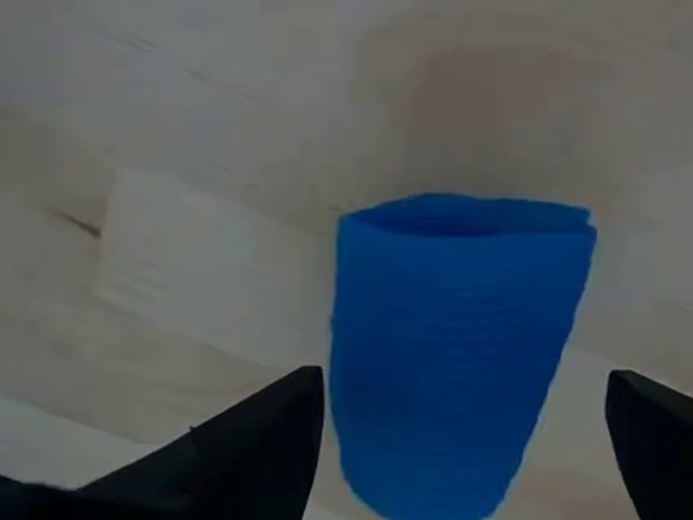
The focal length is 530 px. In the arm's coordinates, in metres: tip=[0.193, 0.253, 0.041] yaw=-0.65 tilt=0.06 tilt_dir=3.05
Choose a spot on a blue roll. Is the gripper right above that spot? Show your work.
Blue roll: at (461, 267)
Going straight down, the gripper lands at: (473, 386)
Gap right in the image ≈ -0.004 m
Gap up in the image ≈ 0.027 m
Image right, in the arm's axes = (cos(yaw), sin(yaw)) = (cos(-0.65), sin(-0.65)) = (0.796, -0.605)
Image up, in the arm's axes = (-sin(yaw), cos(yaw)) = (0.605, 0.796)
Move = gap right × image right + gap up × image up = -0.004 × (0.796, -0.605) + 0.027 × (0.605, 0.796) = (0.013, 0.024) m
Goal = tip + move = (0.193, 0.253) + (0.013, 0.024) = (0.206, 0.277) m
Distance to move = √(0.013² + 0.024²) = 0.027 m
Lined up (within 0.02 m)? 0.027 ≥ 0.02, so no
